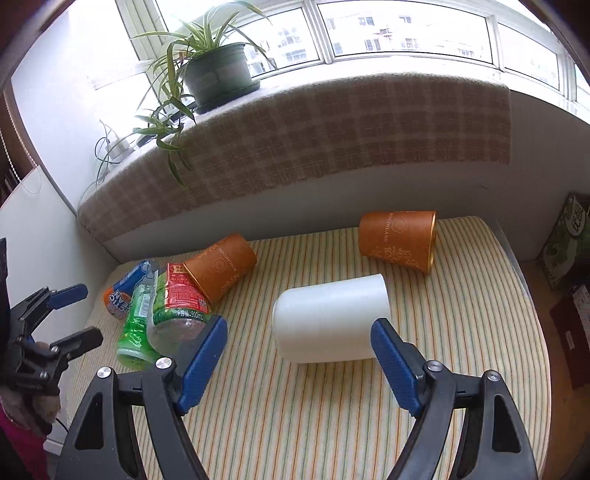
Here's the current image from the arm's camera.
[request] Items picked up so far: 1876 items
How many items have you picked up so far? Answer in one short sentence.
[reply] I have picked up 1876 items so far.
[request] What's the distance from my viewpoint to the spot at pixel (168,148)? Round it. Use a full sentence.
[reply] The spot at pixel (168,148) is at a depth of 9 in.
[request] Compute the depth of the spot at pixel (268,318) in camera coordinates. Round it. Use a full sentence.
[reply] The distance from the camera to the spot at pixel (268,318) is 10 in.
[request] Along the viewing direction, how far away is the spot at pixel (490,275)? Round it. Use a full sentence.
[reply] As far as I can tell, the spot at pixel (490,275) is 8 in from the camera.
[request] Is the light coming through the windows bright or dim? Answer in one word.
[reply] Bright
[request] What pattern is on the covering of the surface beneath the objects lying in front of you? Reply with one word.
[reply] Stripes
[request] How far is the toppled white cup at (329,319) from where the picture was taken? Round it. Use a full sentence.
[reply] The depth of the toppled white cup at (329,319) is 7 in.
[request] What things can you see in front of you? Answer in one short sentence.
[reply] I see two orange-brown cups, a white cylinder, a few bottles or cans, a potted plant and some windows.
